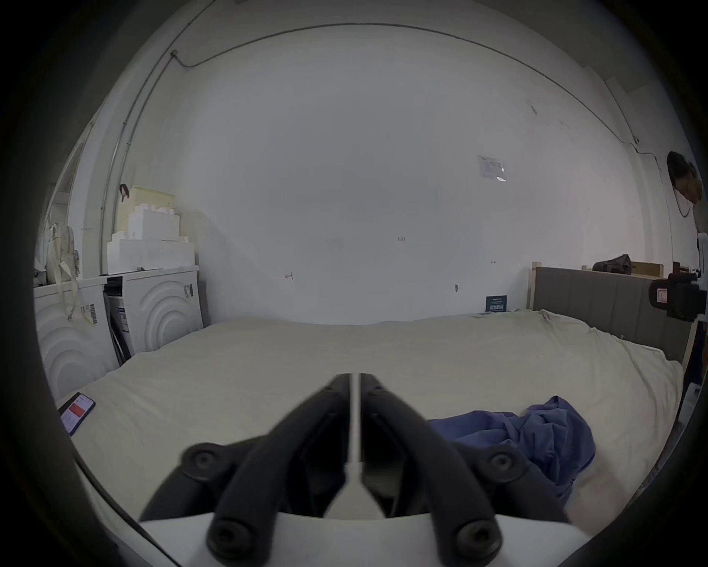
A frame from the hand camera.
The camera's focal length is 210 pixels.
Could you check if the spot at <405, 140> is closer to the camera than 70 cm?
no
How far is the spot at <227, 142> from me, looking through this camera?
around 106.9 cm
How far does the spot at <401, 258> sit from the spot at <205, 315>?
around 135.8 cm
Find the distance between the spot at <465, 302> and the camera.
around 117.1 cm
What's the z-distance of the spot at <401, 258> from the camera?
around 115.1 cm
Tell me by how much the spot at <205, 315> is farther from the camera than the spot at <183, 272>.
around 28.7 cm
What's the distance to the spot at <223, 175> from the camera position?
around 110.3 cm
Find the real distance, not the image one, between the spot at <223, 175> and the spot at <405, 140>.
around 120.3 cm
